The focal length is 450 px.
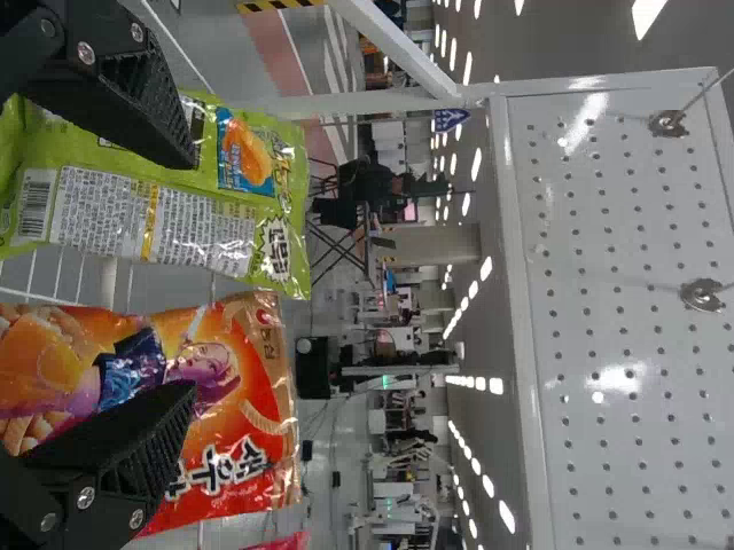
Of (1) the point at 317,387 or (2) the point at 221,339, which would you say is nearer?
(2) the point at 221,339

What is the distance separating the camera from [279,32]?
405.7 centimetres

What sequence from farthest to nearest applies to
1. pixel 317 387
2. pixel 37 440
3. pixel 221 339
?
pixel 317 387, pixel 221 339, pixel 37 440

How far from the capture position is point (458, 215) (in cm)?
604.9

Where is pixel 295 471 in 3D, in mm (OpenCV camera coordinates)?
(-60, 156, 351)

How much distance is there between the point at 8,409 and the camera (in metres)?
0.256

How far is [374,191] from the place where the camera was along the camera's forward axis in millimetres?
4366

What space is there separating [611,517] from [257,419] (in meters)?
0.260

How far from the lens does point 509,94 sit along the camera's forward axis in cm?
39.0

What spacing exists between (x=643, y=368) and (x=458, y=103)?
264 mm

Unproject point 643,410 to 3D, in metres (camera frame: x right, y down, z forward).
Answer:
(0.198, 0.101, 0.326)

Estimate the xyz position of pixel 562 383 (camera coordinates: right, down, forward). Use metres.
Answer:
(0.142, 0.083, 0.336)

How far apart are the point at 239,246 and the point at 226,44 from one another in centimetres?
333.0

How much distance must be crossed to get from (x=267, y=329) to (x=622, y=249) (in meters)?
0.287

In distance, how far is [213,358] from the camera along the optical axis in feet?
1.060

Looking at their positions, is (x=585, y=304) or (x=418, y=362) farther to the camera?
(x=418, y=362)

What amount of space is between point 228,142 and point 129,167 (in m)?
0.078

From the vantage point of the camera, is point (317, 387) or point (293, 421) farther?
point (317, 387)

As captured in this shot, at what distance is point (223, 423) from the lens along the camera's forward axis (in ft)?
1.021

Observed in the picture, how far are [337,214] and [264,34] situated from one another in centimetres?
173.7

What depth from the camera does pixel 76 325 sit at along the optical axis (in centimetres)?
28.3

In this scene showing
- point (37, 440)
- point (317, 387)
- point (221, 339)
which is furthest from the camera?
point (317, 387)

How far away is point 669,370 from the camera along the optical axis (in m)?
0.330
